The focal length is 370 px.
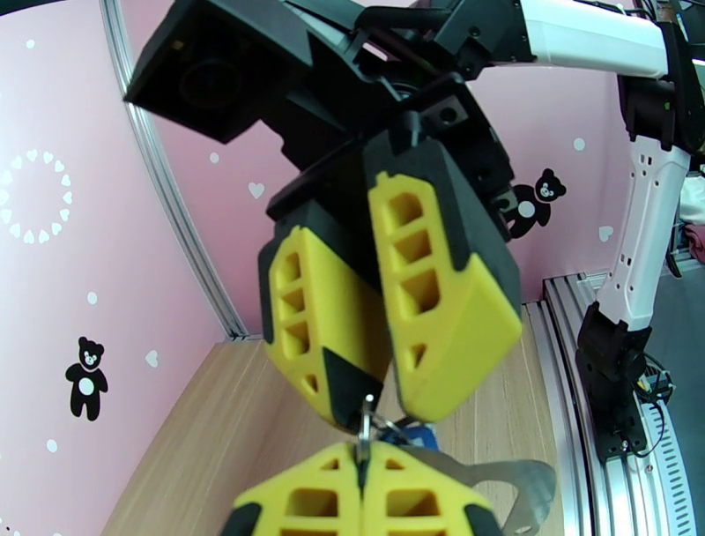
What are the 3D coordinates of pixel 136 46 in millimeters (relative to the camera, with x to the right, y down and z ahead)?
(-521, -535, 589)

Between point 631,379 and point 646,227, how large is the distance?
0.560ft

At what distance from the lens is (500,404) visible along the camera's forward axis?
0.463 m

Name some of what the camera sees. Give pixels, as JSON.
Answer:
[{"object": "flat mauve-brown D-shaped keyring", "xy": [529, 476]}, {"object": "metal ring", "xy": [363, 426]}]

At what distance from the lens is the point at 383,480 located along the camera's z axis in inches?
2.80

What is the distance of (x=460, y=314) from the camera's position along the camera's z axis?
0.079 metres

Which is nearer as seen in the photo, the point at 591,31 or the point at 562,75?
the point at 591,31

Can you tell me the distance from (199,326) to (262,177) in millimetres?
381

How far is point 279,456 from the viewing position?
499 millimetres

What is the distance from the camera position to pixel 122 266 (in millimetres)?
627

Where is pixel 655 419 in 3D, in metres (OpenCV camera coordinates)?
(0.381, 0.183, 0.325)

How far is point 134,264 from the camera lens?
25.88 inches

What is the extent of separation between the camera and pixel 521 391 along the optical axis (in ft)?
1.536

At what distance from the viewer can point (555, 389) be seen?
0.450 m

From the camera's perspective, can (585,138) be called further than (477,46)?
Yes

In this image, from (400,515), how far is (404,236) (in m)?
0.070

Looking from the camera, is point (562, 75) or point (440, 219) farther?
point (562, 75)

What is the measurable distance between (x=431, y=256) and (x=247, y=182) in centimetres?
70.2
